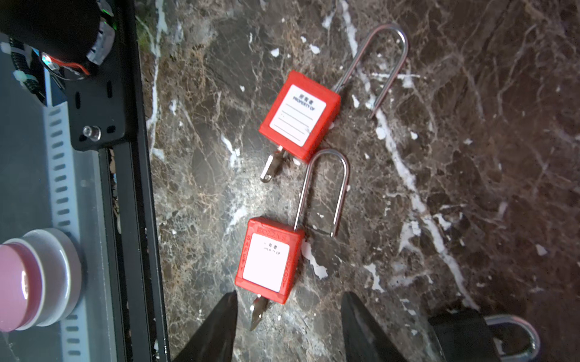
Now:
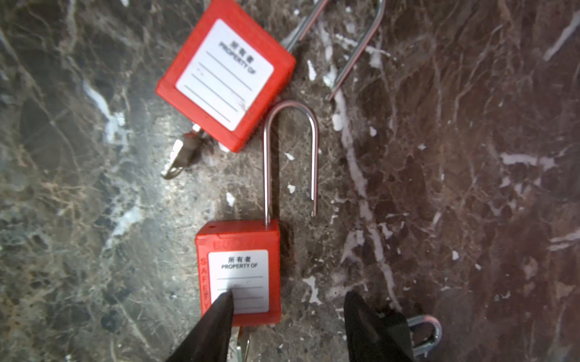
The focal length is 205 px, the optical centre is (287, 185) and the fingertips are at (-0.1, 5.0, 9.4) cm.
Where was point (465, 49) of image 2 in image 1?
[497, 54]
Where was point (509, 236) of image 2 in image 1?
out of view
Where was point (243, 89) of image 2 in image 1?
[308, 120]
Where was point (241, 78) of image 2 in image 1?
[306, 114]
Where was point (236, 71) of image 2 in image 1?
[303, 110]
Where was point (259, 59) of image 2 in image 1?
[317, 101]
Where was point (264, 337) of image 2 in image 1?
[333, 319]
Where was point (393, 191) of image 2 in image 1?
[444, 184]
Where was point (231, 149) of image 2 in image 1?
[301, 158]
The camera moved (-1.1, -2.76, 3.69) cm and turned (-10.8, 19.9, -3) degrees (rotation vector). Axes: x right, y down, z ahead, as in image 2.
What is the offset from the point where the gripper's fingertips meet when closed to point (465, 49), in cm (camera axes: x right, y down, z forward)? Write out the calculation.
Same point in image 1: (497, 54)
Lens distortion: small
Without the rotation = (497, 54) rotated by (10.8, -19.9, 3) degrees = (407, 44)
Shift in x = 407 − 465 = -58 px
Pixels from centre = 407 − 287 = 120 px
Depth = (focal length × move right − pixels from centre × move ahead) ÷ shift = (205 × (-1.1) − 120 × 3.69) ÷ (-58) = (-225.5 − 442.8) ÷ (-58) = -668.3 ÷ (-58) = 11.5 cm
Right of the camera ≈ 10.0 cm
Down from the camera ≈ -7.2 cm
Offset = (right, down, depth) − fingertips = (10.0, -7.2, 11.5) − (-0.1, 5.0, 9.4) = (10.1, -12.2, 2.1) cm
Between the fingers? no
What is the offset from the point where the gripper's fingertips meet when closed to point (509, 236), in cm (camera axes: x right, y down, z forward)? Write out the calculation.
Same point in image 1: out of view, so can't triangulate
Depth ≈ 13.4 cm
Right of the camera ≈ 14.6 cm
Down from the camera ≈ 3.1 cm
Offset = (right, down, depth) − fingertips = (14.6, 3.1, 13.4) − (-0.1, 5.0, 9.4) = (14.7, -1.9, 4.0) cm
Between the fingers? no
